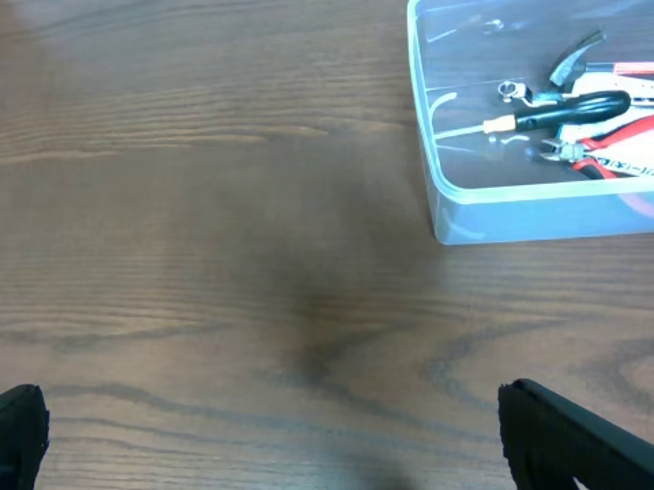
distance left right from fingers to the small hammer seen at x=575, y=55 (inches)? right: 8.8
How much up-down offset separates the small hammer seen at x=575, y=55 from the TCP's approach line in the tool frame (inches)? up: 2.2
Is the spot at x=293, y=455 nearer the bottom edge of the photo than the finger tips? yes
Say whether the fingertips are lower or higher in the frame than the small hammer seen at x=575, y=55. lower
